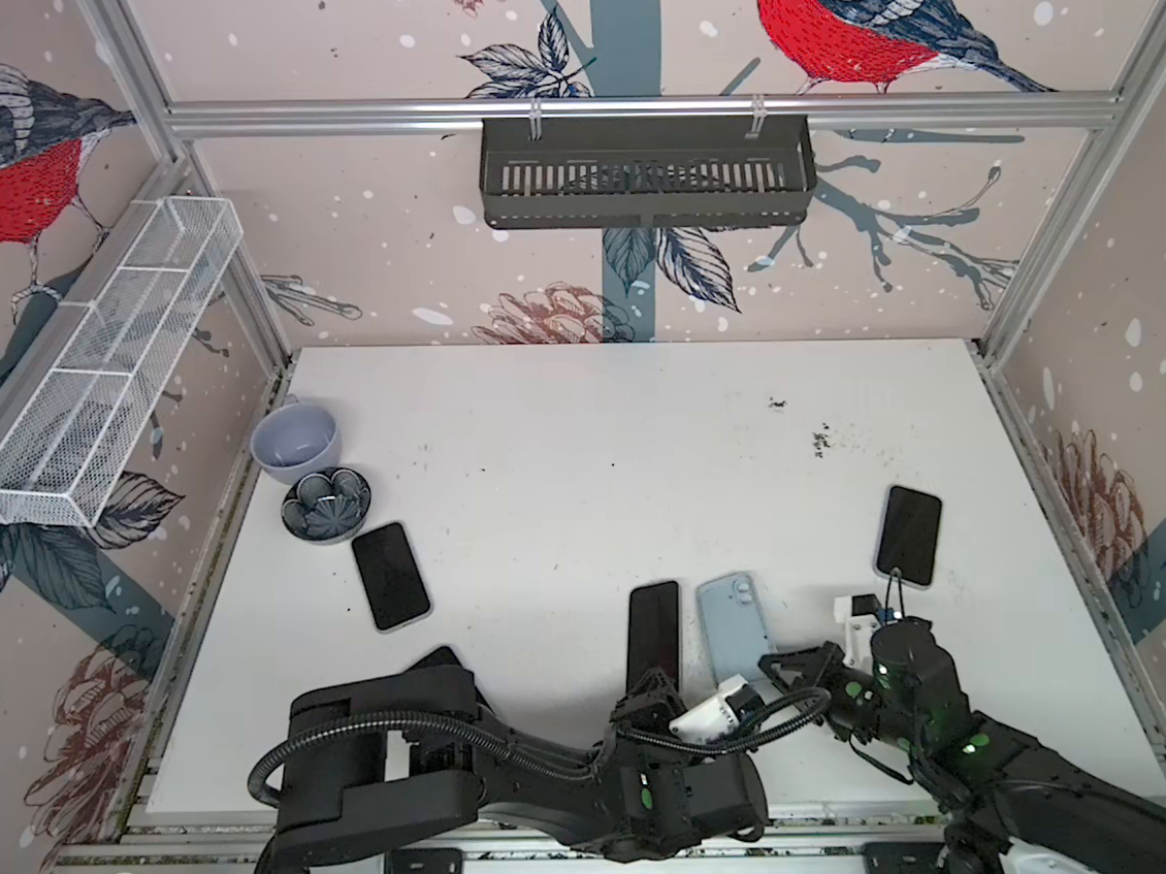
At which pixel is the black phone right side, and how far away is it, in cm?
(915, 524), 103.5 cm
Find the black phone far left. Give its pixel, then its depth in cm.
(397, 593), 95.8 cm
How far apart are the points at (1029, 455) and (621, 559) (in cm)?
67.6
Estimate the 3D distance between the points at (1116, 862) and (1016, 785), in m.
0.077
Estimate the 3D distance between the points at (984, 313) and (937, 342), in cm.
8.9
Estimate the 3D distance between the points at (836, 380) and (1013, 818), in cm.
73.9
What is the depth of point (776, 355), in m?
1.234
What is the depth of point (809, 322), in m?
1.267
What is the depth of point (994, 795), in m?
0.607
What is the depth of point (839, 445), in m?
1.126
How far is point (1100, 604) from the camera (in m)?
1.008
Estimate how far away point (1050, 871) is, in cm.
59.5
